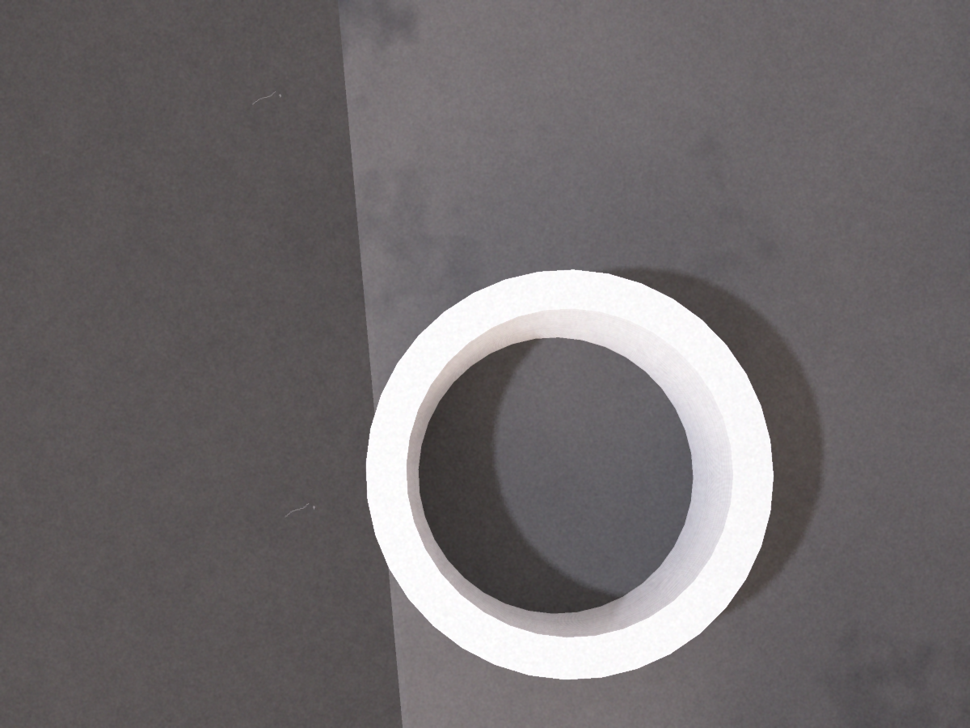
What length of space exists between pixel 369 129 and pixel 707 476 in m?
0.136

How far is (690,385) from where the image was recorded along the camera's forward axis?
0.871 feet

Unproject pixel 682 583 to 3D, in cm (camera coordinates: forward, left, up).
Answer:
(25.3, -4.7, -5.2)

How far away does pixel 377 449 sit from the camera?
0.249m

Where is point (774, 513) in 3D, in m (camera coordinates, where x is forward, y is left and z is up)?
(0.295, -0.080, -0.041)

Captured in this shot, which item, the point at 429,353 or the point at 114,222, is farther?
the point at 114,222

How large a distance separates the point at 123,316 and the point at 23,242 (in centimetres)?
11.1

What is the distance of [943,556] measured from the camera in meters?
0.294

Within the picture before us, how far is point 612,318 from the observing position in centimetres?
25.7

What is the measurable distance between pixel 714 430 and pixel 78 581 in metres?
0.774

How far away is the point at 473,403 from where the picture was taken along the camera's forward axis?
0.299 metres

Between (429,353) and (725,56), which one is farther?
(725,56)

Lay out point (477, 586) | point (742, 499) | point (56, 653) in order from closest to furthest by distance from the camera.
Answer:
point (742, 499) < point (477, 586) < point (56, 653)

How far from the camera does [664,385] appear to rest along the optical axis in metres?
0.293

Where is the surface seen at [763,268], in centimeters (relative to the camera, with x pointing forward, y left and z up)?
(30.3, -7.9, 2.7)

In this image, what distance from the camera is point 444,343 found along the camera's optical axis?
9.92 inches

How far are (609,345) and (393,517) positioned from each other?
8.4 centimetres

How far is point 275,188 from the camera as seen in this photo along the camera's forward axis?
0.944 meters

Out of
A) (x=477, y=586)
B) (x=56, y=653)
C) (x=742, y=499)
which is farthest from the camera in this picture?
(x=56, y=653)

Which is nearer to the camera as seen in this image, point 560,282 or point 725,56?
point 560,282

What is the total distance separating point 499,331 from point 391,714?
700 millimetres

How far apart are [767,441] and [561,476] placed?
2.60 inches

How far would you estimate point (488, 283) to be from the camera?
30.3 cm
